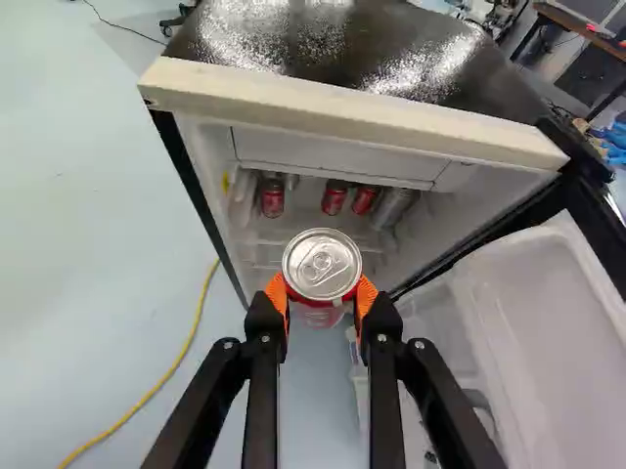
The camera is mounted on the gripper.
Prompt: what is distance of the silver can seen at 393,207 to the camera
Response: Estimated at 564 millimetres.

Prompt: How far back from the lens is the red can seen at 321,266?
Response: 179 millimetres, roughly.

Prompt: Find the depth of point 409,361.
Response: Estimated at 120 millimetres.

